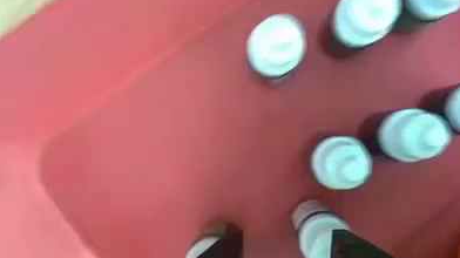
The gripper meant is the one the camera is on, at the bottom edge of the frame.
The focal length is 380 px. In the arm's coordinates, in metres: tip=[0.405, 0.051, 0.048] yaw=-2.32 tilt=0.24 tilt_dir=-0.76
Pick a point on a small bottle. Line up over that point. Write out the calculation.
Small bottle: pixel (316, 223)
Going straight down, the gripper lands at: (282, 214)
Gap right in the image ≈ 0.009 m
Gap up in the image ≈ 0.003 m
Image right, in the arm's axes = (cos(yaw), sin(yaw)) = (cos(-2.32), sin(-2.32)) = (-0.681, -0.732)
Image up, in the arm's axes = (-sin(yaw), cos(yaw)) = (0.732, -0.681)
Move = gap right × image right + gap up × image up = 0.009 × (-0.681, -0.732) + 0.003 × (0.732, -0.681) = (-0.004, -0.009) m
Goal = tip + move = (0.405, 0.051) + (-0.004, -0.009) = (0.401, 0.042) m
Length of the move = √((-0.004)² + (-0.009)²) = 0.010 m
Lined up before the move (within 0.02 m)? 0.010 < 0.02, so yes
